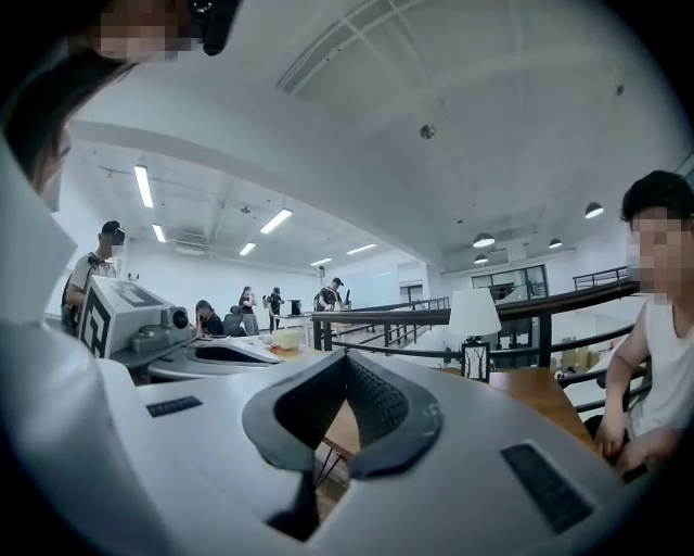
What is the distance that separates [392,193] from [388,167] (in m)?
0.47

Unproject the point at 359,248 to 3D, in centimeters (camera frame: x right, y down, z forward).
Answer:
(39.3, -83.1, 536.5)

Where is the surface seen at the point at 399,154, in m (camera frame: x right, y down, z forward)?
(0.855, -1.947, 2.291)

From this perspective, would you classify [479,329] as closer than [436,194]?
Yes

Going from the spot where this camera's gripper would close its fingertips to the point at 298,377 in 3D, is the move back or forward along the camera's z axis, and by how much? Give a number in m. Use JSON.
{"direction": "back", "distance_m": 0.036}

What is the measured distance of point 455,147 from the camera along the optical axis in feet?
6.53

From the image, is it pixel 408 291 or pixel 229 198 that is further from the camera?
pixel 408 291

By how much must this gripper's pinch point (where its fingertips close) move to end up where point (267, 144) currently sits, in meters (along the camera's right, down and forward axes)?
(-0.732, -1.233, 1.088)

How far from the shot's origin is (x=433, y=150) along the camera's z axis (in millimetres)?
2135

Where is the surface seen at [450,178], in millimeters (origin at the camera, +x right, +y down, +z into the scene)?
(2004, -1842, 2630)

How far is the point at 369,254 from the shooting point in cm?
564.1

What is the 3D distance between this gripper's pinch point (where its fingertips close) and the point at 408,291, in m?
5.76

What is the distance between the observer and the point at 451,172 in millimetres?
2487

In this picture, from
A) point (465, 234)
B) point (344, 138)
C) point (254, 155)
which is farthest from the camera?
point (465, 234)

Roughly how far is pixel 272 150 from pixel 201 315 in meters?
2.14

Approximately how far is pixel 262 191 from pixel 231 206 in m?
0.94

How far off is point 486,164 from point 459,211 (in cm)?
140.8

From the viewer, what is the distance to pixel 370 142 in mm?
2096

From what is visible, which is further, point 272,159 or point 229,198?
point 229,198

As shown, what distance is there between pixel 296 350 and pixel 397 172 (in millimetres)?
3072

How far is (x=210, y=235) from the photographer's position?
407.3cm

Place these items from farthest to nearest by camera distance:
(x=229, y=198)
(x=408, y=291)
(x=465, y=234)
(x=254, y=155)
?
(x=408, y=291)
(x=465, y=234)
(x=229, y=198)
(x=254, y=155)

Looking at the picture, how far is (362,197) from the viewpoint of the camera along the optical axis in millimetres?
2187

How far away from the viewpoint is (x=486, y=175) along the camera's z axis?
2.36 m

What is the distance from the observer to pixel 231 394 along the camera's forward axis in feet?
0.15

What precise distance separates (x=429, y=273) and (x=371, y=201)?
3.91 metres

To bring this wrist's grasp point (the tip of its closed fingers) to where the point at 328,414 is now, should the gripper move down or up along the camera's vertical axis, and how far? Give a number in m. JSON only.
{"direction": "down", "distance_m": 0.030}
